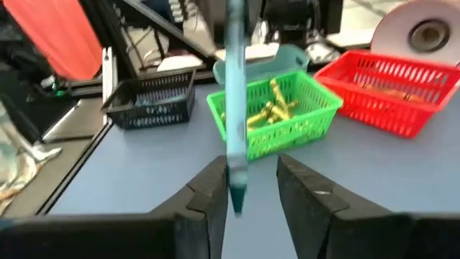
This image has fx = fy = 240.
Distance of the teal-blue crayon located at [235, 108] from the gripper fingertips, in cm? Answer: 3.0 centimeters
